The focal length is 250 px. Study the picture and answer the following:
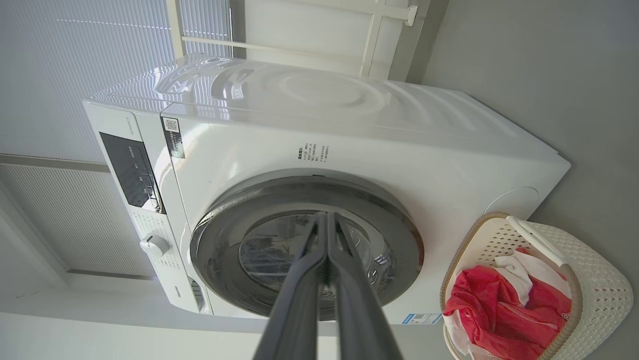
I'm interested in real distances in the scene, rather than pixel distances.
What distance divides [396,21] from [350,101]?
913 millimetres

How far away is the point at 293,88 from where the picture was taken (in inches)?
23.14

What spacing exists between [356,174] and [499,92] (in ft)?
1.763

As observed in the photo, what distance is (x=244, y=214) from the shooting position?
1.434 feet

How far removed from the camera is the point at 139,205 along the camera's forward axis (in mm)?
485

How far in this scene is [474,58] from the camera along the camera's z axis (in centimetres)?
76.3

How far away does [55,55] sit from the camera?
41.85 inches

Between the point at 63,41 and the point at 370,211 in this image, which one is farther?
the point at 63,41

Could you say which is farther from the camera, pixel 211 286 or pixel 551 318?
pixel 211 286

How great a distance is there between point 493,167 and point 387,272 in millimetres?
300

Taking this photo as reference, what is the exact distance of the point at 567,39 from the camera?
18.31 inches

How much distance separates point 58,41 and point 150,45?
40.3 centimetres

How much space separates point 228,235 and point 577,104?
0.723 metres

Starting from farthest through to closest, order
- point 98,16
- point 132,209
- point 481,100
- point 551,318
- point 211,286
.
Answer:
point 98,16 → point 481,100 → point 211,286 → point 132,209 → point 551,318

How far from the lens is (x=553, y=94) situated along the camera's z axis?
49.7cm

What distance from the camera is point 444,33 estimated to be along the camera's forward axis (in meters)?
0.942

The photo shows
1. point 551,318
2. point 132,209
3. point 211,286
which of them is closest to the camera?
point 551,318

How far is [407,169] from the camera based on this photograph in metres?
0.426

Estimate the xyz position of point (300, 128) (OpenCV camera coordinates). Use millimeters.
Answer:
(-27, -114, 390)

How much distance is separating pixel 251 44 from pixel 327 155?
110.4 cm

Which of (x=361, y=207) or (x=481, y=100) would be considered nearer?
(x=361, y=207)

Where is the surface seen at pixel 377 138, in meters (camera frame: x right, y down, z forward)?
(0.097, -0.100, 0.397)

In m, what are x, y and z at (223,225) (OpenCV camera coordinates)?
(-0.173, 0.046, 0.452)
